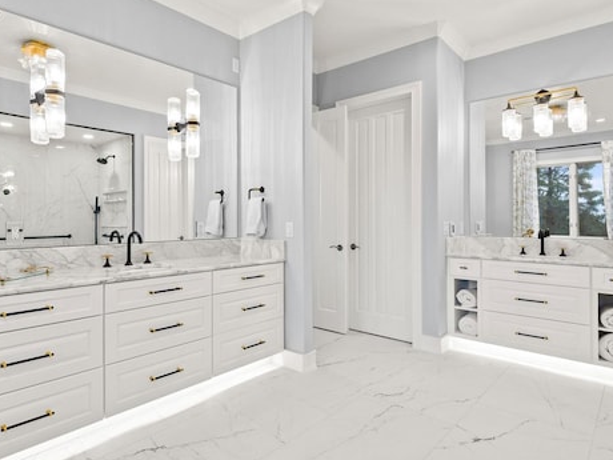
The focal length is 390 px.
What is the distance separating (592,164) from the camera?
11.5 ft

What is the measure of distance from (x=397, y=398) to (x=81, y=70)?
2981 millimetres

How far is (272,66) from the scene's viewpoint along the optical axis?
3.22 m

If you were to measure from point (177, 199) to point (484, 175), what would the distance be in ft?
9.55

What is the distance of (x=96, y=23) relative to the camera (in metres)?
2.39

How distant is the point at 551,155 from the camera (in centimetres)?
370

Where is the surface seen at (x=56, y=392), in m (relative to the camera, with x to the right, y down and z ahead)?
(-1.21, 0.79, 1.81)

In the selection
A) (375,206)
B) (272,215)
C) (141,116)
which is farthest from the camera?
(375,206)

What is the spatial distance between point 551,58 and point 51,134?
411 cm

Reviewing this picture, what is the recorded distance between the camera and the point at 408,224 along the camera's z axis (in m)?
3.98

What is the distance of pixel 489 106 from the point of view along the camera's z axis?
4008 mm

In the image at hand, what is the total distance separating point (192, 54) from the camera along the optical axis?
3.01 meters

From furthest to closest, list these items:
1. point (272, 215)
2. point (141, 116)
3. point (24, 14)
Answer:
point (272, 215) → point (141, 116) → point (24, 14)

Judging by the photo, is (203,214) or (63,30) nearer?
(63,30)

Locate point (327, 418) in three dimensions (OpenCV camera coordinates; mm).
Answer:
(106, 1104, 2408)

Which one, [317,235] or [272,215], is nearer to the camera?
[272,215]

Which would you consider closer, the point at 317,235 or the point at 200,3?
the point at 200,3

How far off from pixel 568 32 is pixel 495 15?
67 centimetres

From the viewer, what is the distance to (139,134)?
2723mm

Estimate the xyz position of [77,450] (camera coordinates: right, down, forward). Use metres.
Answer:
(-1.17, 1.12, 1.94)

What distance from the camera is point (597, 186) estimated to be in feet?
11.5

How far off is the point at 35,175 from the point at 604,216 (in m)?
4.24

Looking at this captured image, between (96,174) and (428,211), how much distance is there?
279 centimetres
